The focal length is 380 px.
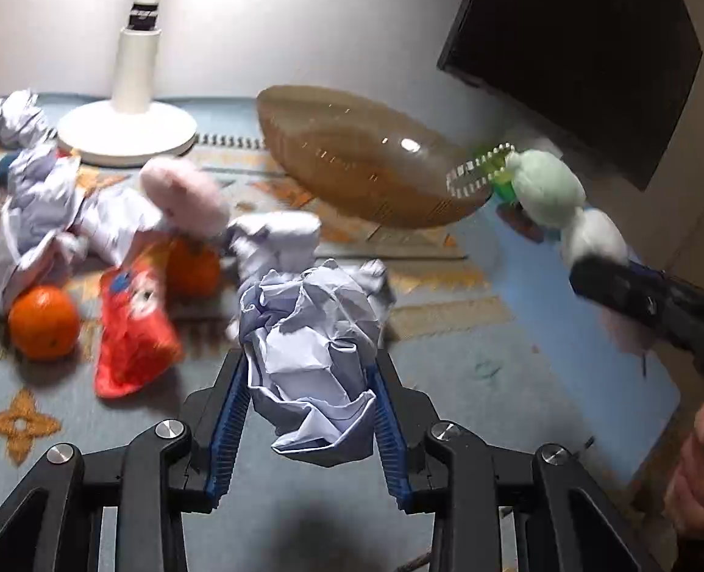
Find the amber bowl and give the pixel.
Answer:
[359, 160]

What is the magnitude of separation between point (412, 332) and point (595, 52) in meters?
0.606

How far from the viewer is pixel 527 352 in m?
0.312

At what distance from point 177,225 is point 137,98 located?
26.9 cm

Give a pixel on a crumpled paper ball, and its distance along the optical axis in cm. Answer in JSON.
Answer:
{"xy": [316, 343], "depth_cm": 9.6}

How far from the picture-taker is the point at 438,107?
22.84 inches

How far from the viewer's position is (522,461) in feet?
0.242

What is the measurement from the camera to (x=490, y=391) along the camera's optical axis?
0.261m

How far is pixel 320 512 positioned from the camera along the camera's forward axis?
0.519 ft

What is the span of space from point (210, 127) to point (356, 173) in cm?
25.2

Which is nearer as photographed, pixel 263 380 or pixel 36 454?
pixel 263 380

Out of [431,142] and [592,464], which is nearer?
[592,464]

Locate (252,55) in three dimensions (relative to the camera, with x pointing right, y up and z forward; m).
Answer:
(-0.123, 0.301, 0.411)

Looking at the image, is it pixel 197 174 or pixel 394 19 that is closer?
pixel 197 174

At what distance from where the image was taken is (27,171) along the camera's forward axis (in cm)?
14.3

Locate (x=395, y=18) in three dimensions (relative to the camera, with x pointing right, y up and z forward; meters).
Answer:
(0.076, 0.382, 0.440)

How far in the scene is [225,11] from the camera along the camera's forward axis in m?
0.354

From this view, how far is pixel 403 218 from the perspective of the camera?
12.61 inches

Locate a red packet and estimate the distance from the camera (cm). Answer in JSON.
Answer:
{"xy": [133, 332], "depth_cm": 15.4}

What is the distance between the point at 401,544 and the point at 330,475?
5.4cm
